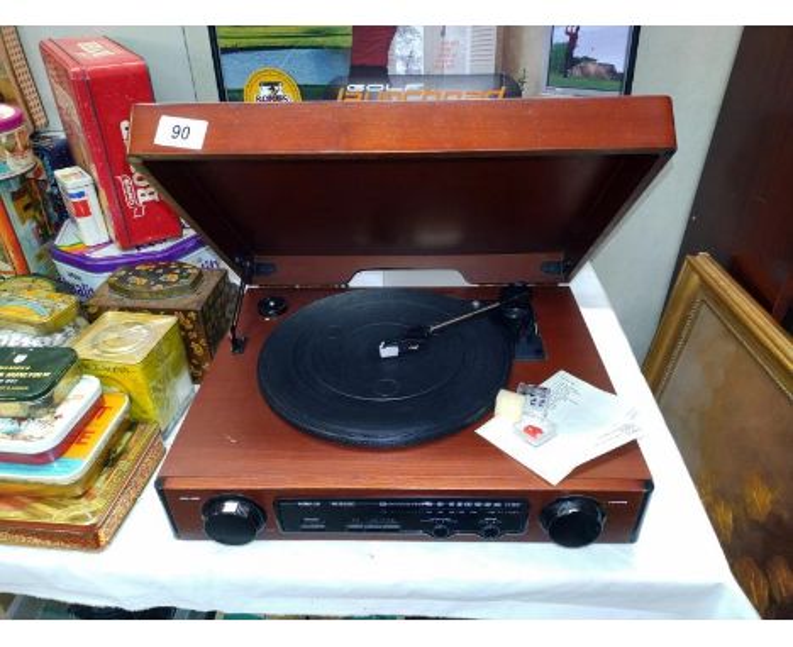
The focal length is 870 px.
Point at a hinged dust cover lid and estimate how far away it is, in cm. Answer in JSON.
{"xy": [404, 183], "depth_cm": 81.1}
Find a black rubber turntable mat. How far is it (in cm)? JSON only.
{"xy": [373, 387], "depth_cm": 81.8}
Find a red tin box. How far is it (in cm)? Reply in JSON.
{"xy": [105, 129], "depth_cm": 92.1}
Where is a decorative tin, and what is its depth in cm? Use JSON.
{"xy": [114, 258], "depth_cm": 97.8}
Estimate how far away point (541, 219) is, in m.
0.875
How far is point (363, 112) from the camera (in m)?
0.700
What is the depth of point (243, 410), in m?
0.808
